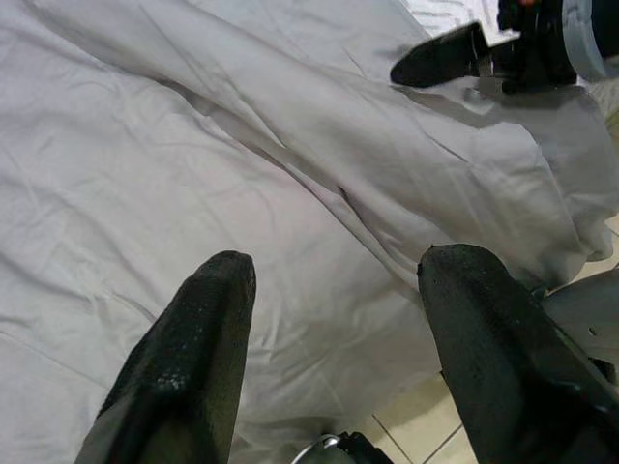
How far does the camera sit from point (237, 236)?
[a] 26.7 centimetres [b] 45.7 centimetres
[a] 26.7 centimetres
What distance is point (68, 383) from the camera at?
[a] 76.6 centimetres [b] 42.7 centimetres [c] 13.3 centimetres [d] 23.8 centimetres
[d] 23.8 centimetres
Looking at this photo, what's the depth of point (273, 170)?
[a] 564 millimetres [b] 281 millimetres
[b] 281 millimetres
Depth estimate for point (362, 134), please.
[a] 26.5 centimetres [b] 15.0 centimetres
[a] 26.5 centimetres
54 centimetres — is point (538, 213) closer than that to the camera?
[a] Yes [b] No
[a] Yes
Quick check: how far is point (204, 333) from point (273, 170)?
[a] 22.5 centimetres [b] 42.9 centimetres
[a] 22.5 centimetres
